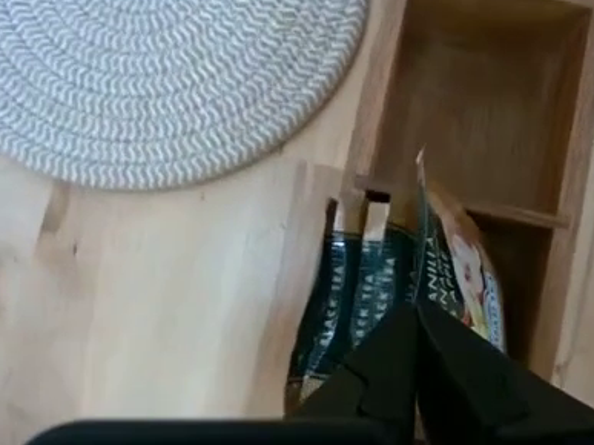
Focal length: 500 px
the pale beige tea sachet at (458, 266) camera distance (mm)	136
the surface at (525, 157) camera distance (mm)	195
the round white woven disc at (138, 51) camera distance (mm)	224
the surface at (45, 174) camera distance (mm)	231
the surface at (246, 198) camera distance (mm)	216
